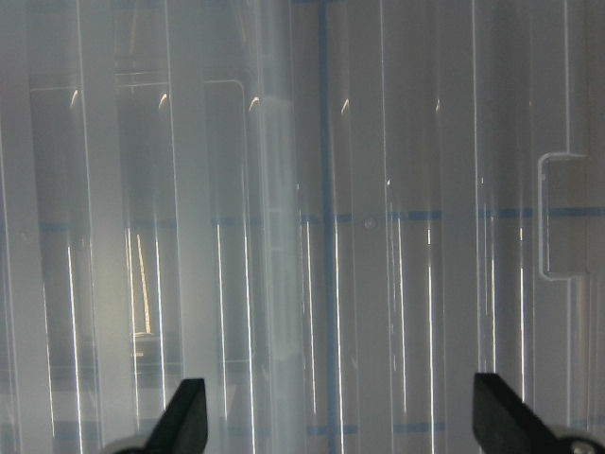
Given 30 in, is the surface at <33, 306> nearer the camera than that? Yes
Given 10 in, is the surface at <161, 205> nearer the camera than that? No
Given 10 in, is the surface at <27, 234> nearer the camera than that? No
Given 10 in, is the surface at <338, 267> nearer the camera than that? No
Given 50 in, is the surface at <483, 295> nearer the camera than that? Yes
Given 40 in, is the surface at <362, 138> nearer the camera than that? Yes
